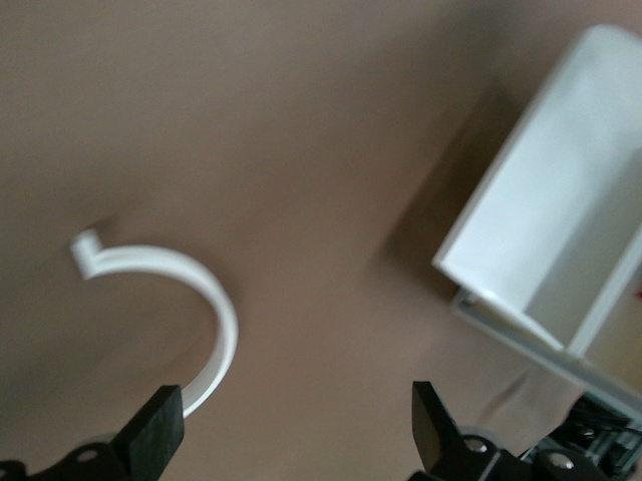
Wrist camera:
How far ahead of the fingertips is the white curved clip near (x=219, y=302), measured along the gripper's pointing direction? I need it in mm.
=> I'd say 169 mm.
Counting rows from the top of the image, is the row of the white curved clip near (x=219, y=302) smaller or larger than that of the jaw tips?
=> The row number is smaller for the white curved clip near (x=219, y=302).
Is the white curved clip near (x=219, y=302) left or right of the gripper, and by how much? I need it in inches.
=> Something like 3.1 in to the left.
